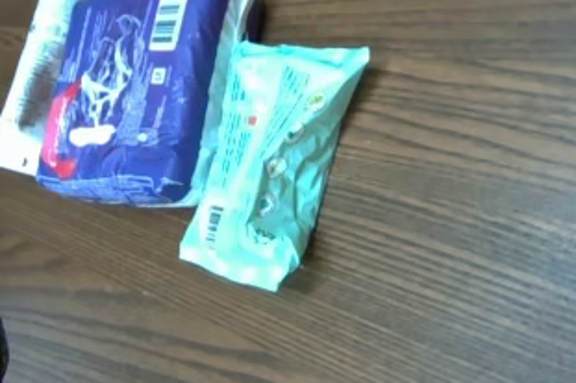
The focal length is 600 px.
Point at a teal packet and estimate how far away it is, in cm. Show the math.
Position in the image: (293, 82)
Edges: (228, 279), (302, 48)
Span in the image = √((302 - 228)² + (279 - 48)²) = 243 px
True span ≈ 12.2 cm
Depth = focal length · true span / span in the image = 600 · 12.2 / 243 = 30.1 cm
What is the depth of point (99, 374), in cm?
36.5
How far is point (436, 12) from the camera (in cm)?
30.2
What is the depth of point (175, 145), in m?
0.300
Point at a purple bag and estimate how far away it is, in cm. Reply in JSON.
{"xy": [158, 30], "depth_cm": 32.7}
